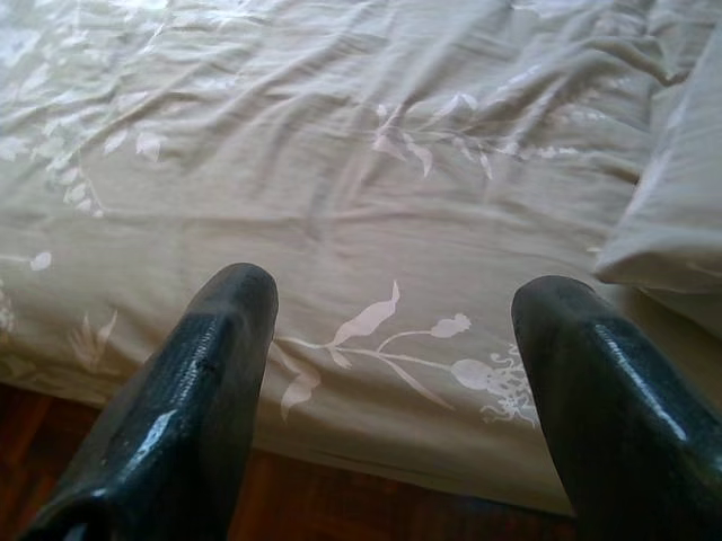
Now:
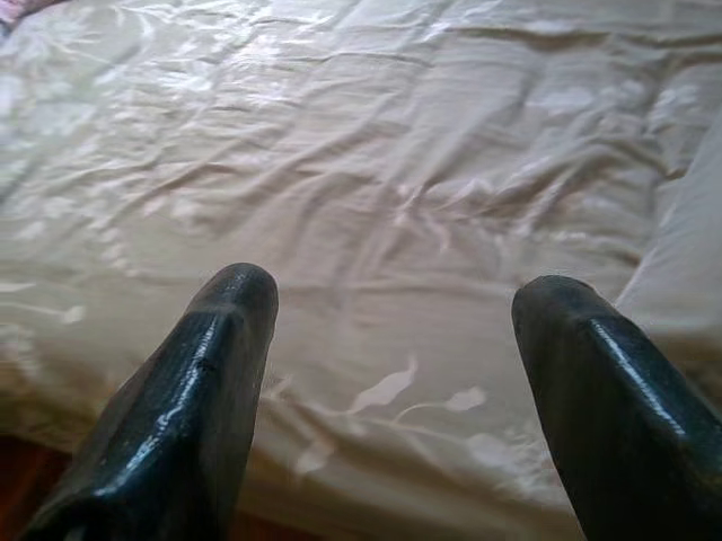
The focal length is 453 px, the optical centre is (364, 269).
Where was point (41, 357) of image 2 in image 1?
[14, 306]
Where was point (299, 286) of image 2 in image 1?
[274, 219]
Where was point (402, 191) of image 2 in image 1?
[380, 111]
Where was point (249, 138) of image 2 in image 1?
[213, 60]
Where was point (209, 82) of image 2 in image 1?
[163, 0]
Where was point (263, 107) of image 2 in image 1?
[226, 25]
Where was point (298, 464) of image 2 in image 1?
[284, 398]
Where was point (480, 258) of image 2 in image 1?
[464, 180]
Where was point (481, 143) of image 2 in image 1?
[465, 54]
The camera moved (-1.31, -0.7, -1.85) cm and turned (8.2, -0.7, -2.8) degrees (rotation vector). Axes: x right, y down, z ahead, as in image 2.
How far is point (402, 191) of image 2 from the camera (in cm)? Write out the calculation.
In image 1: (380, 111)
Lens distortion: small
Corrected for the turn = (380, 111) rotated by (-8.2, 0.7, 2.8) degrees = (391, 182)
Shift in x = 391 - 402 = -11 px
Pixels from centre = 391 - 364 = 27 px
Depth = (focal length * move right - pixels from centre * move ahead) / shift = (453 * (-1.31) - 27 * (-1.85)) / (-11) = (-593.43 - (-49.95)) / (-11) = -543.48 / (-11) = 49.4 cm
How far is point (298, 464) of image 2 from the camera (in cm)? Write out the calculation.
In image 1: (284, 398)
Lens distortion: small
Corrected for the turn = (284, 398) rotated by (-8.2, 0.7, 2.8) degrees = (277, 467)
Shift in x = 277 - 298 = -21 px
Pixels from centre = 277 - 364 = -87 px
Depth = (focal length * move right - pixels from centre * move ahead) / shift = (453 * (-1.31) - (-87) * (-1.85)) / (-21) = (-593.43 - 160.95) / (-21) = -754.38 / (-21) = 35.9 cm
